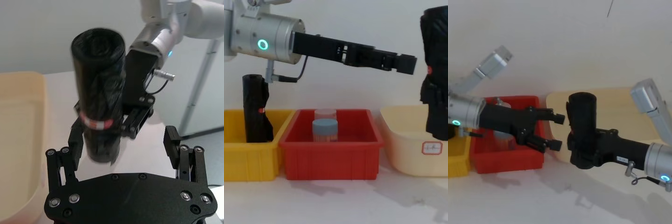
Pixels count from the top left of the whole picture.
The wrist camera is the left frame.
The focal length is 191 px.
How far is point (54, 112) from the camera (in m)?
0.52
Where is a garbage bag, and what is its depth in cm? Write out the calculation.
Pixel: (99, 92)
Edge pixels: (78, 96), (121, 96)
Size in pixels = 121 − 78 = 43 px
Actual size ≈ 3.4 cm
Depth = focal length × actual size / size in pixels = 191 × 3.4 / 43 = 15.1 cm
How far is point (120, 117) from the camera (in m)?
0.18
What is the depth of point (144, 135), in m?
0.48
